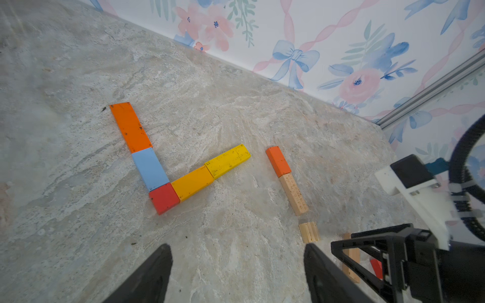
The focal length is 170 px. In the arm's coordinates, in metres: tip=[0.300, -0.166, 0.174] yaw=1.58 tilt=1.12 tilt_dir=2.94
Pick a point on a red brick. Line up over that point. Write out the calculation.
Red brick: at (164, 197)
Where the gripper would land: (189, 266)
Error right in the picture ≈ -0.049 m
Error up in the picture ≈ 0.074 m
Picture right, in the arm's axes = (cos(yaw), sin(yaw)) = (cos(1.58), sin(1.58)) = (-0.009, 1.000)
Picture up, in the arm's axes = (-sin(yaw), cos(yaw)) = (-1.000, -0.009)
Move = error right * picture right + error up * picture up = -0.049 * (-0.009, 1.000) + 0.074 * (-1.000, -0.009) = (-0.074, -0.050) m
Target = tip + move = (0.300, -0.166) + (-0.074, -0.050) = (0.226, -0.216) m
Distance to move = sqrt((-0.074)^2 + (-0.050)^2) = 0.089 m
Lined up to begin with (within 0.02 m)? 0.089 >= 0.02, so no
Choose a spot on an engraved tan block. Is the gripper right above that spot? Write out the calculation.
Engraved tan block: at (300, 207)
Where the gripper would land: (189, 266)
Error right in the picture ≈ 0.186 m
Error up in the picture ≈ 0.089 m
Picture right, in the arm's axes = (cos(yaw), sin(yaw)) = (cos(1.58), sin(1.58)) = (-0.009, 1.000)
Picture up, in the arm's axes = (-sin(yaw), cos(yaw)) = (-1.000, -0.009)
Move = error right * picture right + error up * picture up = 0.186 * (-0.009, 1.000) + 0.089 * (-1.000, -0.009) = (-0.091, 0.185) m
Target = tip + move = (0.300, -0.166) + (-0.091, 0.185) = (0.209, 0.019) m
Distance to move = sqrt((-0.091)^2 + 0.185^2) = 0.206 m
Lined up (within 0.02 m)? 0.206 >= 0.02, so no
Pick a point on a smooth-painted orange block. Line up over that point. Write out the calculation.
Smooth-painted orange block: at (132, 129)
Where the gripper would land: (189, 266)
Error right in the picture ≈ -0.115 m
Error up in the picture ≈ 0.164 m
Picture right, in the arm's axes = (cos(yaw), sin(yaw)) = (cos(1.58), sin(1.58)) = (-0.009, 1.000)
Picture up, in the arm's axes = (-sin(yaw), cos(yaw)) = (-1.000, -0.009)
Move = error right * picture right + error up * picture up = -0.115 * (-0.009, 1.000) + 0.164 * (-1.000, -0.009) = (-0.163, -0.116) m
Target = tip + move = (0.300, -0.166) + (-0.163, -0.116) = (0.137, -0.282) m
Distance to move = sqrt((-0.163)^2 + (-0.116)^2) = 0.200 m
Lined up to begin with (within 0.02 m)? 0.200 >= 0.02, so no
